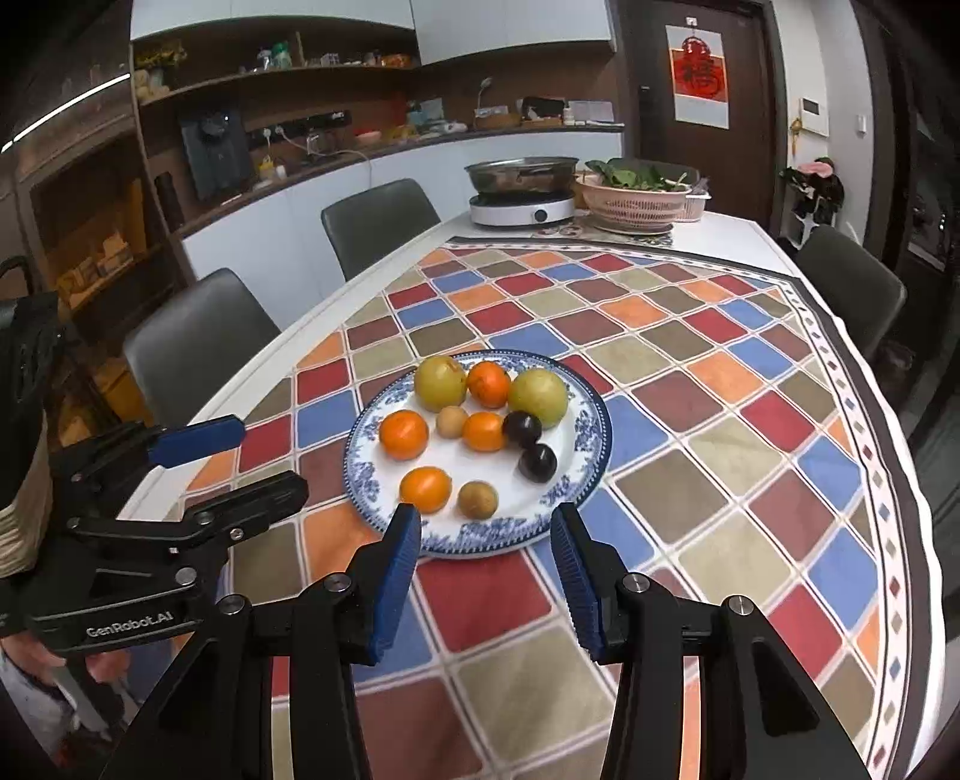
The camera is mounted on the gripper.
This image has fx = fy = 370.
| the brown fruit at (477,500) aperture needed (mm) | 27 |
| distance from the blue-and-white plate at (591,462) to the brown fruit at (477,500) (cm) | 8.6 |
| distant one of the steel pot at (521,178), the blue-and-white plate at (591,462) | steel pot |
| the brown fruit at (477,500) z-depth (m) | 0.235 |
